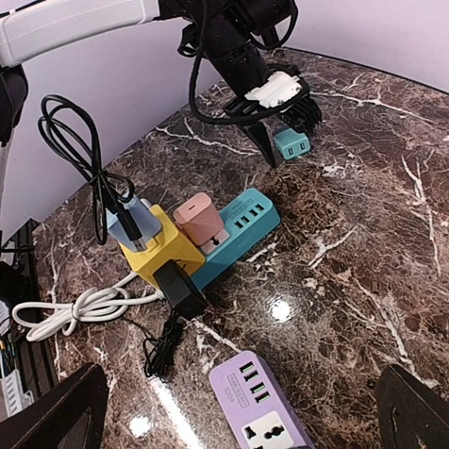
Query: Does the adapter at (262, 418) miss out on being the less distant of it and the teal power strip from the lens?
Options: yes | no
Result: no
Query: Making a collage where they overlap and the real depth order is kept, which of the adapter or the teal power strip goes behind?
Options: the teal power strip | the adapter
Result: the teal power strip
